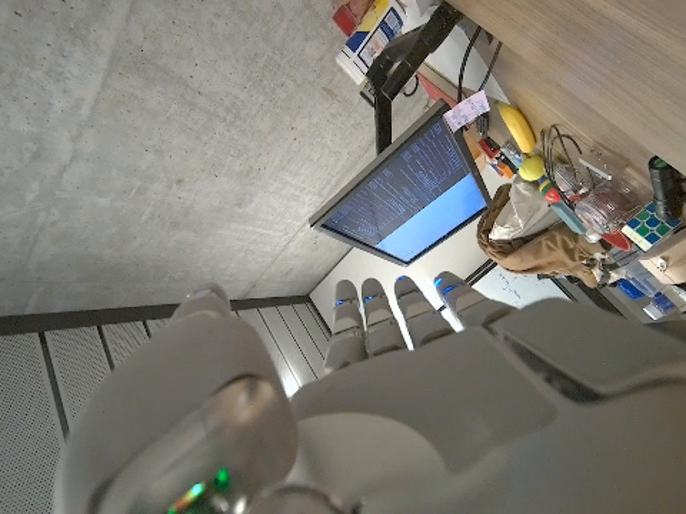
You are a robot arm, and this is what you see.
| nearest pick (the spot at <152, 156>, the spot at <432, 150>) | the spot at <432, 150> |
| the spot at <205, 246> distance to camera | 151 cm |
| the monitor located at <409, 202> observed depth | 86 cm |
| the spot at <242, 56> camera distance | 101 cm |
